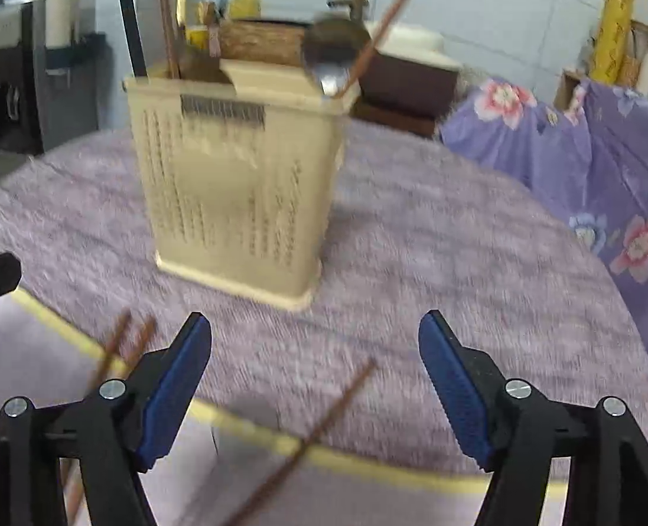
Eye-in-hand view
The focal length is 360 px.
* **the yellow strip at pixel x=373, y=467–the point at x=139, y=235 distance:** 10.8 inches
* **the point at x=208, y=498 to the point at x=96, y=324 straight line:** 5.8 inches
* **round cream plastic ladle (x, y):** not in frame
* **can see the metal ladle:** yes
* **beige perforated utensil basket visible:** yes
